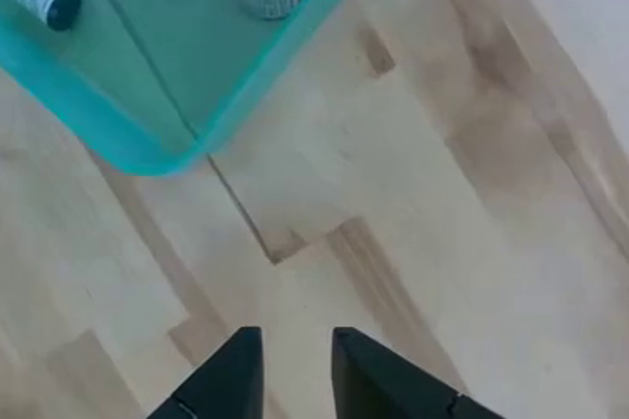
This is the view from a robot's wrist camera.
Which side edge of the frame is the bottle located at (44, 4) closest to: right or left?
Left.

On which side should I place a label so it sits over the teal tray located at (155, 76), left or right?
Left.

